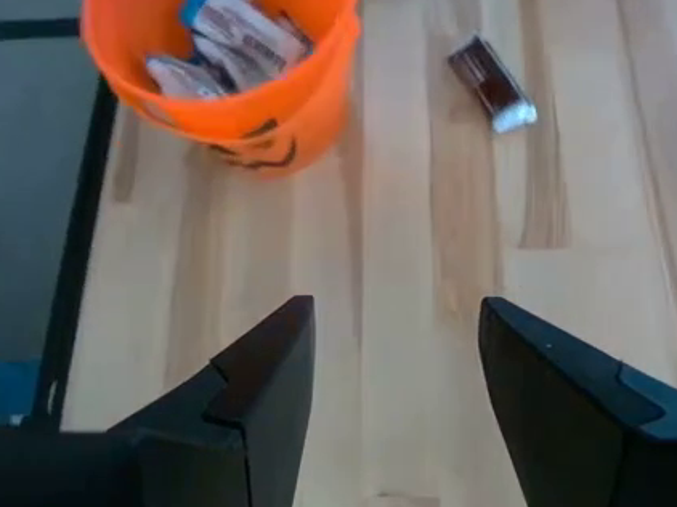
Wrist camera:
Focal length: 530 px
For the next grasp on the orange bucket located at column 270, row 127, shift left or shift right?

left

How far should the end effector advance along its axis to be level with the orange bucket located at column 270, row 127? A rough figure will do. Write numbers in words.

eighteen centimetres

